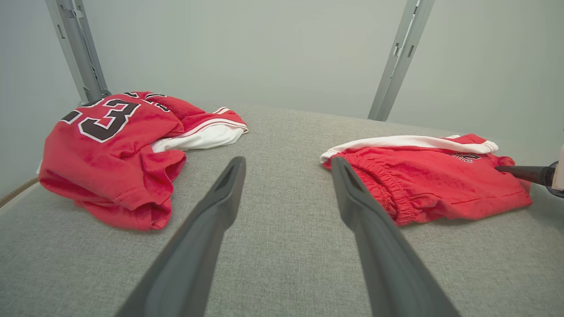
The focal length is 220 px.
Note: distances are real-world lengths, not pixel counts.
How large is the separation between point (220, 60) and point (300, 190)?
2.001 ft

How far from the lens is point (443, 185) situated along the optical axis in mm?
250

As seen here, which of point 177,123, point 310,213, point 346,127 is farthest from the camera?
point 346,127

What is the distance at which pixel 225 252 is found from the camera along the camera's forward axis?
194 mm

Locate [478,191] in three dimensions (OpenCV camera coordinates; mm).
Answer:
(231, 47, 246)

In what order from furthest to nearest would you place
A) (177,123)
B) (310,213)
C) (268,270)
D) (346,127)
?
(346,127) → (177,123) → (310,213) → (268,270)

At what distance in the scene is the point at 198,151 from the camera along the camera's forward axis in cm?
30.6

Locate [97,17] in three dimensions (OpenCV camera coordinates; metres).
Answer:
(-0.581, -0.425, 0.644)

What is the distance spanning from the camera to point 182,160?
26.9 centimetres

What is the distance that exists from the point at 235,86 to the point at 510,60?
90.2 centimetres

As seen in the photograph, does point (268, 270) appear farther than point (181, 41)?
No

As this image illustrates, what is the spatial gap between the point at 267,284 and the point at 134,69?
33.41 inches

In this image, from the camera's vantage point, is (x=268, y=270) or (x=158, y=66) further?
(x=158, y=66)

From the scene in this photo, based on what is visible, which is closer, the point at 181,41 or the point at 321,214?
the point at 321,214

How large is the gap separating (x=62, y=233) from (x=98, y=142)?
0.104 metres

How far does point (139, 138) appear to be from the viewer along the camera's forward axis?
263 millimetres

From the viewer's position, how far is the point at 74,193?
19.9 centimetres

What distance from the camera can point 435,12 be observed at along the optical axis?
60.5 centimetres

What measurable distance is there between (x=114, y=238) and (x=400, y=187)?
0.940 feet

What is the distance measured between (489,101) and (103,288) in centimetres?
107.5

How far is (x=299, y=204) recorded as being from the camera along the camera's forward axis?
243mm

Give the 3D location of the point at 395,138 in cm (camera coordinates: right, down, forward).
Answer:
(16.5, -2.1, 31.3)

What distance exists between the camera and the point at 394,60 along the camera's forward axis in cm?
68.3
